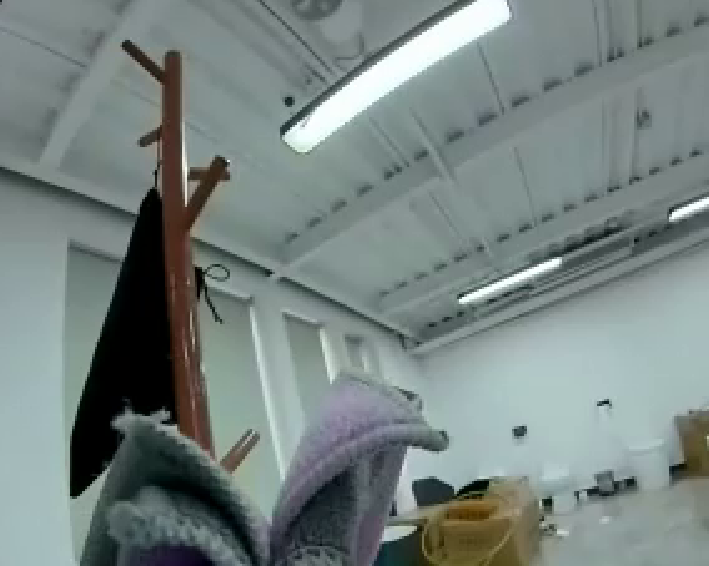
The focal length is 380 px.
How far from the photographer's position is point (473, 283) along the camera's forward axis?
13.798 ft

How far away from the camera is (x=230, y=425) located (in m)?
2.26

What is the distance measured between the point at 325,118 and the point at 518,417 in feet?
12.60

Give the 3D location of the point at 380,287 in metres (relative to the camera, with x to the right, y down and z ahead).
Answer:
(0.290, 0.050, 4.237)

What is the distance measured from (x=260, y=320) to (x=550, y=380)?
129.88 inches

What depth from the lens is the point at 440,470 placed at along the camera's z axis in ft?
13.92

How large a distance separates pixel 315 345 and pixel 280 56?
2.53 meters

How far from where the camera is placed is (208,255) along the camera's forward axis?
270.4 centimetres

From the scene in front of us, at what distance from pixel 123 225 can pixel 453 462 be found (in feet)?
13.95

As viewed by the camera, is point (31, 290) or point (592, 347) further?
point (592, 347)

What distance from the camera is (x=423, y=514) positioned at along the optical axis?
263.2cm

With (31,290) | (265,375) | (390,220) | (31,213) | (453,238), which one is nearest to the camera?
(31,290)

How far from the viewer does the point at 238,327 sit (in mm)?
2816

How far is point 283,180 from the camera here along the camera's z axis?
252.8cm

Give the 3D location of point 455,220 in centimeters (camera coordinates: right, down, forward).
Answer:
(89.3, -56.4, 344.1)

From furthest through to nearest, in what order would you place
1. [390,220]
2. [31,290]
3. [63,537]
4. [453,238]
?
[453,238]
[390,220]
[31,290]
[63,537]

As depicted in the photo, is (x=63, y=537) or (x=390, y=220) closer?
(x=63, y=537)

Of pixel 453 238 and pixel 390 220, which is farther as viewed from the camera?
pixel 453 238

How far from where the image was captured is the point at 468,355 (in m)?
4.60

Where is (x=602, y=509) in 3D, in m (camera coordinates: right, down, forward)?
(2.612, 2.092, 3.078)

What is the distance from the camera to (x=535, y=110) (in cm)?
236.2

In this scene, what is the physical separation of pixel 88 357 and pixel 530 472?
175.11 inches

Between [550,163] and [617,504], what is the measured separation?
327.7 cm
